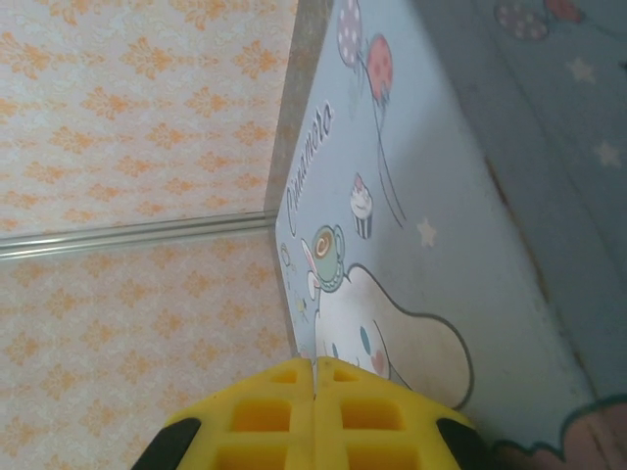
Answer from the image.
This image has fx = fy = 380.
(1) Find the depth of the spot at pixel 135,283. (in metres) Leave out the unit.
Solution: 0.76
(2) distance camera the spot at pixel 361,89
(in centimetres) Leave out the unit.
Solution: 9
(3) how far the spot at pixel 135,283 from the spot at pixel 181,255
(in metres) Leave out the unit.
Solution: 0.10
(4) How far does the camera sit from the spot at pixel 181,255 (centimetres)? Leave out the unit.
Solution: 80
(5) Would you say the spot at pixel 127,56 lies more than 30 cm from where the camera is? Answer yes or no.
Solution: yes
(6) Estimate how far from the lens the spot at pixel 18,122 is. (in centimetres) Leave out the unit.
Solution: 48
